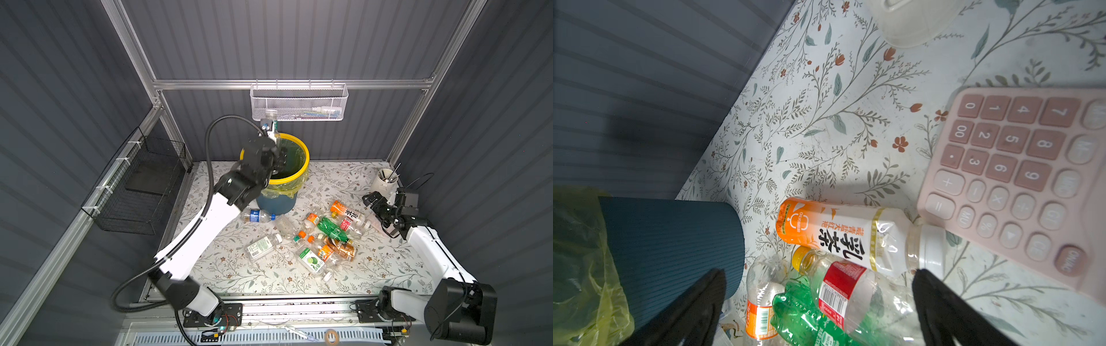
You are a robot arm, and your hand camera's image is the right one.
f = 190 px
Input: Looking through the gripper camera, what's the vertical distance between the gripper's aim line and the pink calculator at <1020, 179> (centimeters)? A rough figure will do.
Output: up by 2 cm
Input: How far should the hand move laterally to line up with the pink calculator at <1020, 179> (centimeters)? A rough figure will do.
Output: right by 15 cm
